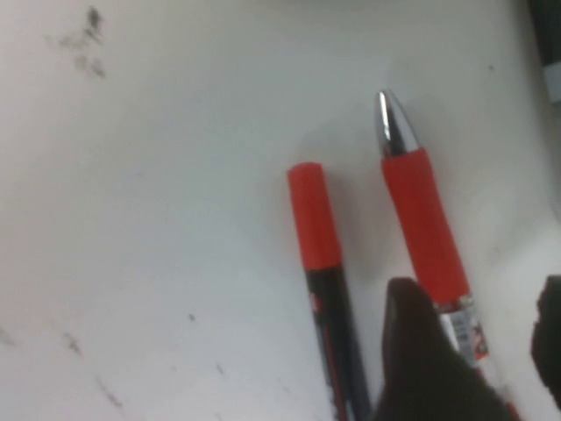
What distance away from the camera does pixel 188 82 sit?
13.5cm

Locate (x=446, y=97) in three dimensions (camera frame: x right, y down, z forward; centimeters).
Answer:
(4.6, -3.2, 14.2)

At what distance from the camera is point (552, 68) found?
0.143 meters

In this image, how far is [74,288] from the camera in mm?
135

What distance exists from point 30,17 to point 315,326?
4.16 inches

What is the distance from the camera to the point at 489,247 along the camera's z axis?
145 mm

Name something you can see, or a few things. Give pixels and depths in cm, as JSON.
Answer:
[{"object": "red pen", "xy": [422, 218], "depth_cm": 13.4}]

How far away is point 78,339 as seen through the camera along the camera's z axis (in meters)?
0.136

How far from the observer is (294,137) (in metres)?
0.138

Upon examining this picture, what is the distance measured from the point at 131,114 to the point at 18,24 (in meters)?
0.034

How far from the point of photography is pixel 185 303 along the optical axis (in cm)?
13.8

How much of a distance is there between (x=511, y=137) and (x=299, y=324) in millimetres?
76

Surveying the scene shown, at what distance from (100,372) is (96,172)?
51mm

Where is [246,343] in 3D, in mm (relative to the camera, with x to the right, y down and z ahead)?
(-7, 34, 141)

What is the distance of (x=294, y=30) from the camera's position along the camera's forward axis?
136 millimetres
